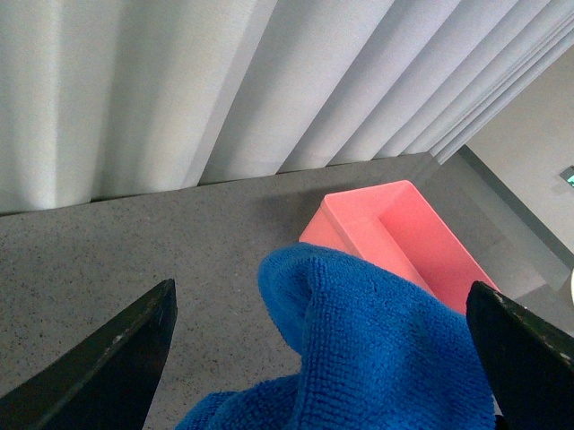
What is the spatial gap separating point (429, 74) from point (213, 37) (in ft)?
1.653

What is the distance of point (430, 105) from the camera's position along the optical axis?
0.849 m

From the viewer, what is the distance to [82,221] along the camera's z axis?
0.444 meters

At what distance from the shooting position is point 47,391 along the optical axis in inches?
2.37

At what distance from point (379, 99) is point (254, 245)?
352mm

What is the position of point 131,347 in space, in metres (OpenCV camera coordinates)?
(-0.033, 0.027, 0.075)

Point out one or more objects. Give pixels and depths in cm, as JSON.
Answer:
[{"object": "bin", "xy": [404, 233], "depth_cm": 70.9}]

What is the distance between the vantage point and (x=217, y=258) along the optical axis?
50.8 cm

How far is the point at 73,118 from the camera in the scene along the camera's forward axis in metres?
0.337

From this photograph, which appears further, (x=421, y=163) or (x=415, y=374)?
(x=421, y=163)

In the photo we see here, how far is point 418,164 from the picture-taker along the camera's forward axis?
1075 mm

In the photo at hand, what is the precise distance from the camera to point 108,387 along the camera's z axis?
0.068 m

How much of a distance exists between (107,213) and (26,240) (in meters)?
0.096

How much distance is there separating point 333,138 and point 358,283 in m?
0.610

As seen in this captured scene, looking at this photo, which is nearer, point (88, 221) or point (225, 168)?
point (88, 221)

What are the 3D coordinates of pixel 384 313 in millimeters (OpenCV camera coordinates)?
(30, 29, 111)

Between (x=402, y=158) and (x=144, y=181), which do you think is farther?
(x=402, y=158)

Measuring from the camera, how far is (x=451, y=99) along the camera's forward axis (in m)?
0.838
